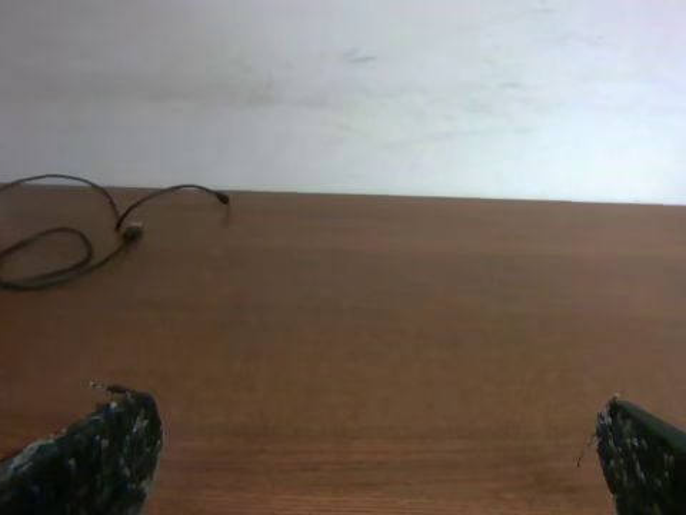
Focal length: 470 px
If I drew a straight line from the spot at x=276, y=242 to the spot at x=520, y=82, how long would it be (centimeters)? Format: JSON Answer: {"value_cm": 34.5}
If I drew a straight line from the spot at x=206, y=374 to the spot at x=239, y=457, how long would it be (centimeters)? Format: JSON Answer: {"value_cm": 7.9}
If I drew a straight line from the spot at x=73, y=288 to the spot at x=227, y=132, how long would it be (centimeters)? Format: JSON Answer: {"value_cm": 26.8}
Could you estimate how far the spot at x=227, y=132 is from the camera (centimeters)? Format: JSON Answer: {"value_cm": 61.0}
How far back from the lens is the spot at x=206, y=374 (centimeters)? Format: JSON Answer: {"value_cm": 34.6}
